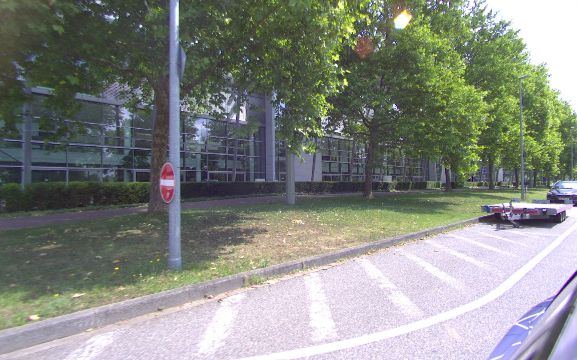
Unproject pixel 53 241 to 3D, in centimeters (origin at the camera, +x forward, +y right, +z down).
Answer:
(696, -538, 147)

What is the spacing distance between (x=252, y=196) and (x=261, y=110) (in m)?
14.9

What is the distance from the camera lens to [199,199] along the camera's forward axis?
64.3 feet

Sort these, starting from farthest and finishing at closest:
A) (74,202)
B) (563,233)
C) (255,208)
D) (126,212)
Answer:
(74,202) > (126,212) > (255,208) > (563,233)

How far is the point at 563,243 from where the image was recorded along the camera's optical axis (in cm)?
702

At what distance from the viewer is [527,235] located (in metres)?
8.10

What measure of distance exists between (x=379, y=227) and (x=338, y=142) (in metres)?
45.4

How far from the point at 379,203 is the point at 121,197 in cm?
1456

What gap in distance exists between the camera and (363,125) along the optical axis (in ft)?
72.3

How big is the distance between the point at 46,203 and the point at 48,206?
279 mm

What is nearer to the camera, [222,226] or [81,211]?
[222,226]

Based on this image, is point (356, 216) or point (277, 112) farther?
point (356, 216)

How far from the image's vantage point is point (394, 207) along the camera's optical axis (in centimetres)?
1374

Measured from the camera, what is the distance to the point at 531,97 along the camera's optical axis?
109 feet

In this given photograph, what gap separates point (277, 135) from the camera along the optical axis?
818 cm

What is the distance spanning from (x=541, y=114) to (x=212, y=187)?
3796cm

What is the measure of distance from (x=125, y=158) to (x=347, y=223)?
87.2 ft

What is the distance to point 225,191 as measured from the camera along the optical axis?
21.2 meters

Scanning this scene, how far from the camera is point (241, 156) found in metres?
37.3

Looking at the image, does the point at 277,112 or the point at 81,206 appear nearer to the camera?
the point at 277,112

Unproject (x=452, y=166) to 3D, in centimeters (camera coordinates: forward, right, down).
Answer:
(1624, 914, -50)

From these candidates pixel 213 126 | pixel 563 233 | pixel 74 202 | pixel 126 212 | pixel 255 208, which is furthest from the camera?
pixel 213 126

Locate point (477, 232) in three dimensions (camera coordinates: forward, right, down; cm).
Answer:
(860, 557, 156)
